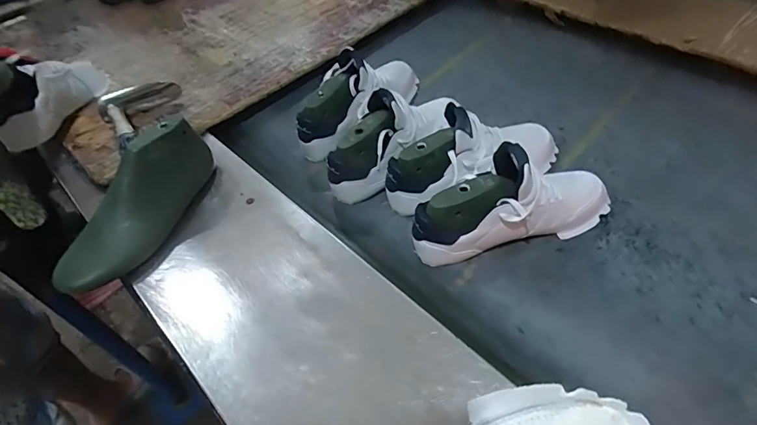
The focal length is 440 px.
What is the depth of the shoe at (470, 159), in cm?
65.8
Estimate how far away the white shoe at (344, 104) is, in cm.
78.2
